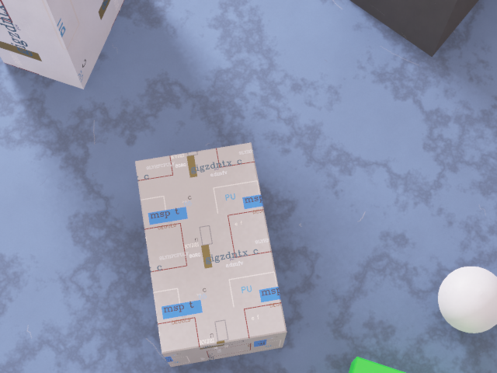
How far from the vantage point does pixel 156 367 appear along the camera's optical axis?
55.9cm

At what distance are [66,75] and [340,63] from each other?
19.9cm

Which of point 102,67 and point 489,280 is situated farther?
point 102,67

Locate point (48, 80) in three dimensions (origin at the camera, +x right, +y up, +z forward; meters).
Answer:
(-0.146, 0.078, 0.625)

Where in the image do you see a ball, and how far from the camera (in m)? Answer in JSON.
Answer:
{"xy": [469, 299], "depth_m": 0.532}

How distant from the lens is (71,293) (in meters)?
0.57

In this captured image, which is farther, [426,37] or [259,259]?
[426,37]

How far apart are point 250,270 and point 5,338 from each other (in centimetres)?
17.7

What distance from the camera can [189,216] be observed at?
0.53 meters

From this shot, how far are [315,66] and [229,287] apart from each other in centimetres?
20.0

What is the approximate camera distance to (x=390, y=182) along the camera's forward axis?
601 mm

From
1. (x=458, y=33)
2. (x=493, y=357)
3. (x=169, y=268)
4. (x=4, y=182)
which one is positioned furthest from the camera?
(x=458, y=33)

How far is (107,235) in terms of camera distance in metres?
0.59

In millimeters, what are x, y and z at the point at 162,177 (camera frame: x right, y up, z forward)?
(-54, 6, 533)

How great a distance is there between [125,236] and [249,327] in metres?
0.13

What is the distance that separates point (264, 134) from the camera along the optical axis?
24.10 inches

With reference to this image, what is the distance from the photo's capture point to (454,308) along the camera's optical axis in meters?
0.54

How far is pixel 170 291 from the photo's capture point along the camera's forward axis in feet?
1.67
